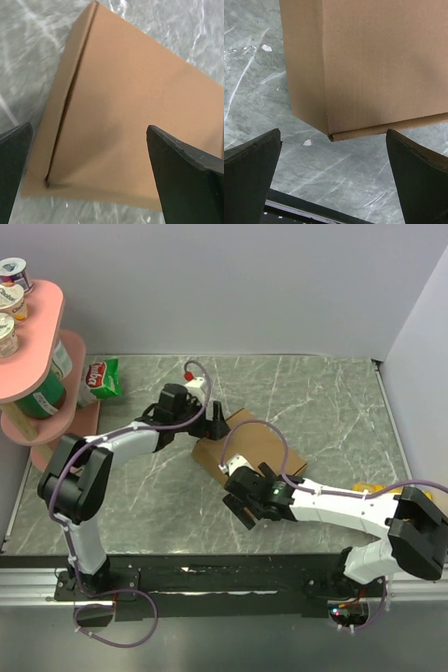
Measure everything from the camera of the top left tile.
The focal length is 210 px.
### Q: how far are the fingertips from the box seen at x=139, y=113? Use inches.
3.7

